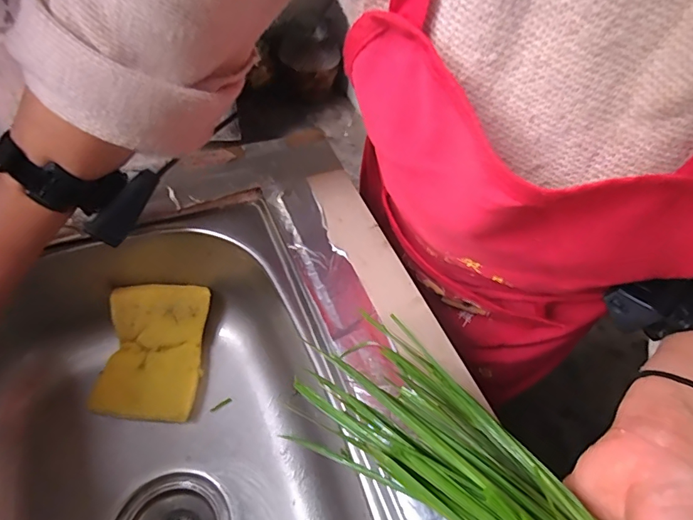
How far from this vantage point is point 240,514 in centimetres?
45.7

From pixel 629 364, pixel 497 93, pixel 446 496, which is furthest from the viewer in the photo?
pixel 629 364

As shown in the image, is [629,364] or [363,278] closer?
[363,278]

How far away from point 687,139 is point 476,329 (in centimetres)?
41.9

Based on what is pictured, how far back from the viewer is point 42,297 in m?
0.494

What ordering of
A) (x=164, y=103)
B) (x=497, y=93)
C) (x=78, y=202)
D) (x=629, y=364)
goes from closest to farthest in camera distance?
(x=497, y=93)
(x=164, y=103)
(x=78, y=202)
(x=629, y=364)

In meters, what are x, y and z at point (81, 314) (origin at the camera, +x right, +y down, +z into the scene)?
(-0.288, 0.059, 0.519)

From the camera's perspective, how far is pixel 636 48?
0.565 ft

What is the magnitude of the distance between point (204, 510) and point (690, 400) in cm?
43.5

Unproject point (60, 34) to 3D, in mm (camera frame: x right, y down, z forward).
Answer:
(-170, -134, 283)

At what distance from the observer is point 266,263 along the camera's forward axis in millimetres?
451

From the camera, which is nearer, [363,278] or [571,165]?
[571,165]

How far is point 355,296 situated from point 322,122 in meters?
1.553

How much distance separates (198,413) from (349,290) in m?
0.228

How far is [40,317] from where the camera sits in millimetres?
494

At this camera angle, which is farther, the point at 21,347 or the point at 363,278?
the point at 21,347

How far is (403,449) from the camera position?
0.239m

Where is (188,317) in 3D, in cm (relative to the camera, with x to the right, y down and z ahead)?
(-17.3, 6.3, 51.9)

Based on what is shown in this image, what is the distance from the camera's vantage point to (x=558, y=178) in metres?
0.222

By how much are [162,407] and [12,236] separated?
223 mm

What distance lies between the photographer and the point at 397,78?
8.99 inches

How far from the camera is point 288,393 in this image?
0.503m

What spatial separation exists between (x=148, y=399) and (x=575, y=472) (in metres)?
0.415
